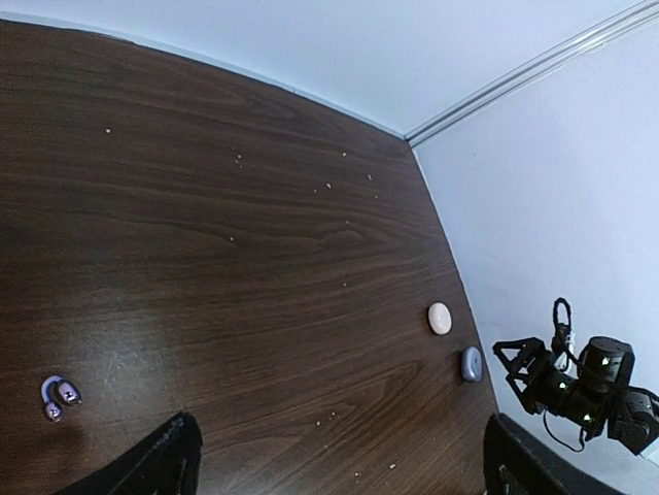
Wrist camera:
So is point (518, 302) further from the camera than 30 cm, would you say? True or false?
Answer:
True
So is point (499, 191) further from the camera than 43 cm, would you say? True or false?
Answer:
True
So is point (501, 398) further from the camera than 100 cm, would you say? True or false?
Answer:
False
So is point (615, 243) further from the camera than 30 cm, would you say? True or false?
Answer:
True
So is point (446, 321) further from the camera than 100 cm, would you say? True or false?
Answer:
False
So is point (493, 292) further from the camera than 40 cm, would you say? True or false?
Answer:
True
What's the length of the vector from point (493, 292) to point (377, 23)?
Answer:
I get 55.4 cm.
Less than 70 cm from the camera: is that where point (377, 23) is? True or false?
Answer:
True
